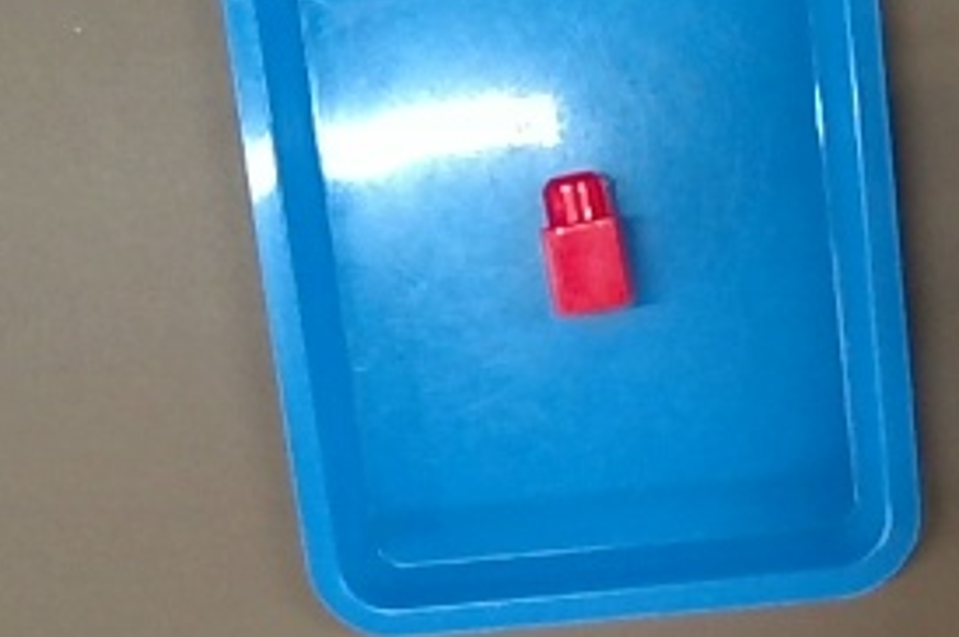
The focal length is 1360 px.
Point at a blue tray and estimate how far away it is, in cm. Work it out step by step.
Location: (281, 264)
Edge pixels: (260, 257), (892, 178)
Apparent size = sqrt((892 - 260)**2 + (257 - 178)**2) = 637 px
Physical size ~ 26.5 cm
Distance = focal length * physical size / apparent size = 1360 * 26.5 / 637 = 56.6 cm
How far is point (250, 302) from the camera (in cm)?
59.6
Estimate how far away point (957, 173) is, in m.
0.577
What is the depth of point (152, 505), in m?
0.612
